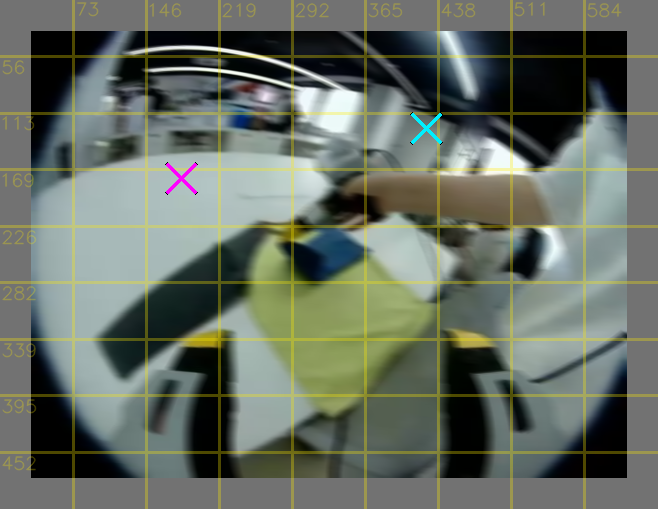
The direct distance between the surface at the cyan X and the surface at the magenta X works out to 542 cm.
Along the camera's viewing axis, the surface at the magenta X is 52 cm out.
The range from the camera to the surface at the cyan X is 407 cm.
